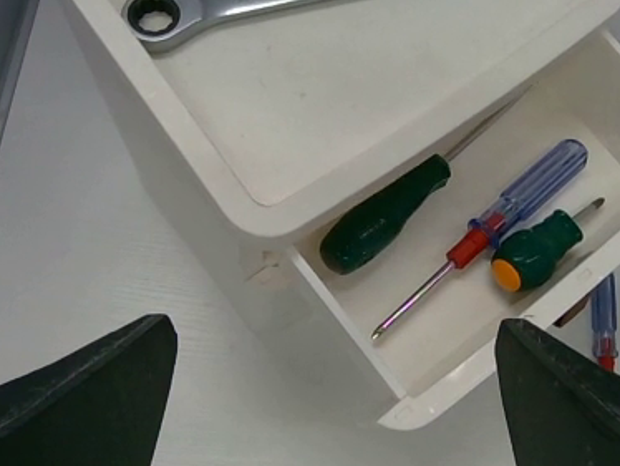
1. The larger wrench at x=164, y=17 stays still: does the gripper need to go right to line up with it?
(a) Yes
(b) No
(b)
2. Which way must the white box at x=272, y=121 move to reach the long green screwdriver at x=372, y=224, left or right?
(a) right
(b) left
(a)
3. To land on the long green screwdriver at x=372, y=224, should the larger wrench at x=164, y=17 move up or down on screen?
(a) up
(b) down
(b)
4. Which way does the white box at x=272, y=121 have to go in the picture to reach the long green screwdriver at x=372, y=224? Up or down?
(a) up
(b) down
(b)
